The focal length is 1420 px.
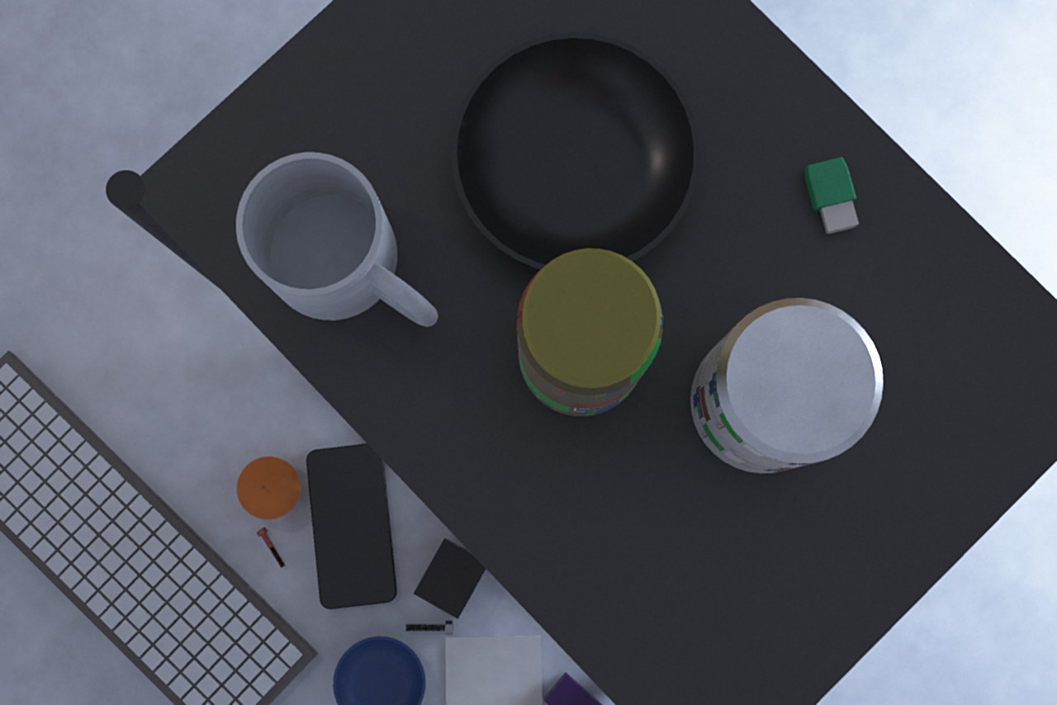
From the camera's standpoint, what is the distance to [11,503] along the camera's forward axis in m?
1.400

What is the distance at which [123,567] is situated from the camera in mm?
1389

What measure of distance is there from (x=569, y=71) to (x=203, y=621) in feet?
2.732

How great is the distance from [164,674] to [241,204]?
0.832 m

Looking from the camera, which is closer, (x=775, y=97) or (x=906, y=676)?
(x=775, y=97)

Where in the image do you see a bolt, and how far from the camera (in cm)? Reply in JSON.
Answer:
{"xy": [271, 546], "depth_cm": 140.1}

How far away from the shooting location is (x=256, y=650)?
1.382 metres

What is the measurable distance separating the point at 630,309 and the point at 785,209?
18.1 centimetres

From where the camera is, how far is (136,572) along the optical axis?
1.392 metres

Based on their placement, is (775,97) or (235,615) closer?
(775,97)

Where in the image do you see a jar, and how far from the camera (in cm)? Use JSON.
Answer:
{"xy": [587, 331], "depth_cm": 60.2}

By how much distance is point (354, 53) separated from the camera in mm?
759

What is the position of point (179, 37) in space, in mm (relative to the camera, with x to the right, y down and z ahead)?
(-363, -327, 1475)

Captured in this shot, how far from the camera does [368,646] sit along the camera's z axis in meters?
1.385

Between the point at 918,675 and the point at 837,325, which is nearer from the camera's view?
the point at 837,325

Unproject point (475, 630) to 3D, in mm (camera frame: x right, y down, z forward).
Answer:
(-52, 274, 1398)

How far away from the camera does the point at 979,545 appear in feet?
4.620

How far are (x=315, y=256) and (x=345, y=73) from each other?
10.1cm

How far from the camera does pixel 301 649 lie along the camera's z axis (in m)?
1.382
